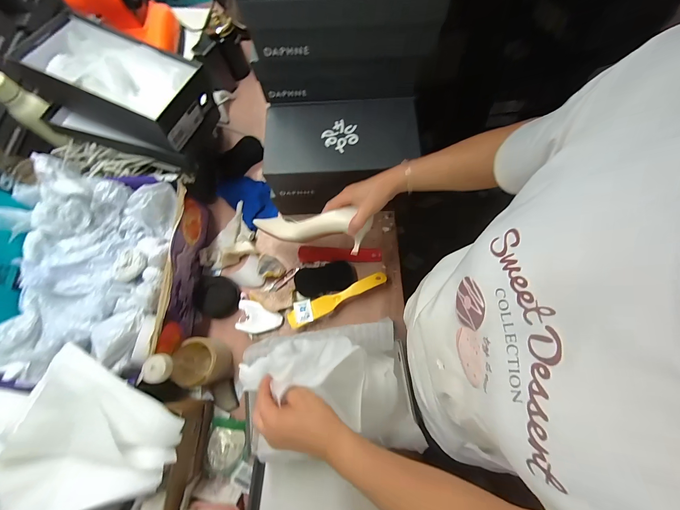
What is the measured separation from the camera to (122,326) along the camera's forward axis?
49.8 centimetres

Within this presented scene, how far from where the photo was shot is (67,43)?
58.0 cm

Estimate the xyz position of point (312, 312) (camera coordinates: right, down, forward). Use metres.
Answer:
(-0.058, 0.121, 0.611)

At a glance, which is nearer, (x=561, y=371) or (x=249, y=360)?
(x=561, y=371)

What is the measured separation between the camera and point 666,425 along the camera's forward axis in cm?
15.1

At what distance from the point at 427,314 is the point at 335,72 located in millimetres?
438

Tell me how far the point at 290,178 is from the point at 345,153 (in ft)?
0.386

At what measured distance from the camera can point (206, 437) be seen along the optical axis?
21.81 inches

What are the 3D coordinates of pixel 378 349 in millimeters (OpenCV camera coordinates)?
(72, 177, 544)

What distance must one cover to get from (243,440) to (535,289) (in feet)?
1.866

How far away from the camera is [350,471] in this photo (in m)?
0.315

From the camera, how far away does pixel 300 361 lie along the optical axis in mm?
396

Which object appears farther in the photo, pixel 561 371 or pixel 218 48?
pixel 218 48

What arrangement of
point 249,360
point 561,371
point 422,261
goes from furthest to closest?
point 422,261
point 249,360
point 561,371

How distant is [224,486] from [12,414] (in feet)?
1.185

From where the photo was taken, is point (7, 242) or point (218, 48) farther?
point (218, 48)

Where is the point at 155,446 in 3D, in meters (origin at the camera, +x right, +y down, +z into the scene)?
(-0.293, 0.305, 0.462)

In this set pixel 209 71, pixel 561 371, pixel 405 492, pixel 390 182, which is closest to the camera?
pixel 561 371

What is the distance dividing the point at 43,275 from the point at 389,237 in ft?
2.204

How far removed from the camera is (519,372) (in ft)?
0.764

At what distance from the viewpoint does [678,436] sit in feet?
0.484

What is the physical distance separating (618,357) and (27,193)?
85.7cm

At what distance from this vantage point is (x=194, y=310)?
0.632 metres
